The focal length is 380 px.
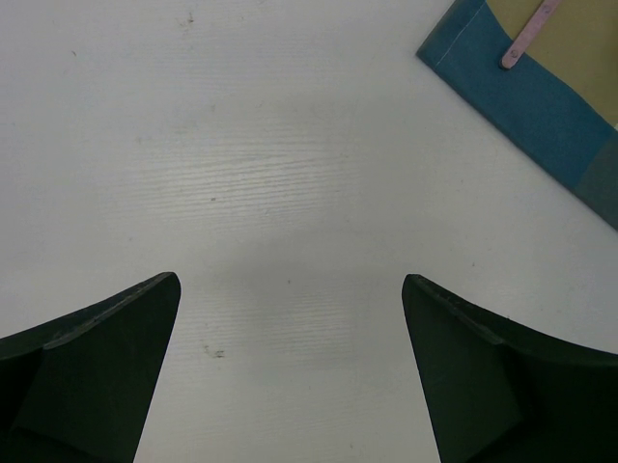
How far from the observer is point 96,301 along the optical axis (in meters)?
0.303

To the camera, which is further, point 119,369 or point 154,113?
point 154,113

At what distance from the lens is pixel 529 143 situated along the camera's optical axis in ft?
1.057

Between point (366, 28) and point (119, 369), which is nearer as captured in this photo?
point (119, 369)

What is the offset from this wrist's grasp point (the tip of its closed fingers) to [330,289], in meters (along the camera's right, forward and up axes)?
(0.027, 0.168, -0.027)

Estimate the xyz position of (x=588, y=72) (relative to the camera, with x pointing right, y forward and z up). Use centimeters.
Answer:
(24.6, 32.3, 14.3)

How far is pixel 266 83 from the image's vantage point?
12.04 inches

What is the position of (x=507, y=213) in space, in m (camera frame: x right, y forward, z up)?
(0.176, 0.326, 0.021)

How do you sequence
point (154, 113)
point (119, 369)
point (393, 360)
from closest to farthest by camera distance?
point (119, 369) < point (154, 113) < point (393, 360)

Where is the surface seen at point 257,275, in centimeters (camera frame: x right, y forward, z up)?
(-4.0, 31.3, -3.1)

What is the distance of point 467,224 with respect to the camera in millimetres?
324

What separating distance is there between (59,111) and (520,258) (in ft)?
1.323

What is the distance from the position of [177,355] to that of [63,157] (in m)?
0.183

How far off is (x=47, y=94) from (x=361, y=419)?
14.60 inches

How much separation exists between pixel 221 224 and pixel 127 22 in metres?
0.176

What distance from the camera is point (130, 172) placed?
0.301m

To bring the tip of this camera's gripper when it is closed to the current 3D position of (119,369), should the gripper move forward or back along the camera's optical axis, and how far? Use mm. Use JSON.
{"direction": "back", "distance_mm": 48}

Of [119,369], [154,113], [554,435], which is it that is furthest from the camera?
[154,113]

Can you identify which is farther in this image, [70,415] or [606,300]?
[606,300]

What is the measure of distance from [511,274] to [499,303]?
0.027m

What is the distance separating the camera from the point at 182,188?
305 millimetres

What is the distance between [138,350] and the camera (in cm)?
11.3

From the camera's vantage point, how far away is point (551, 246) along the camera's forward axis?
1.086ft

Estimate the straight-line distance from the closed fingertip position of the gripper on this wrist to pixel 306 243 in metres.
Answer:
0.166

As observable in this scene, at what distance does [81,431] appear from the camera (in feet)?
0.278

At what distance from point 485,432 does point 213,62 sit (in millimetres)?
308

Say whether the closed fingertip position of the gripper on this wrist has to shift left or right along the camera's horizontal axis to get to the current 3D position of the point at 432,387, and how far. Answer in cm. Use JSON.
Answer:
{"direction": "right", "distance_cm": 4.5}
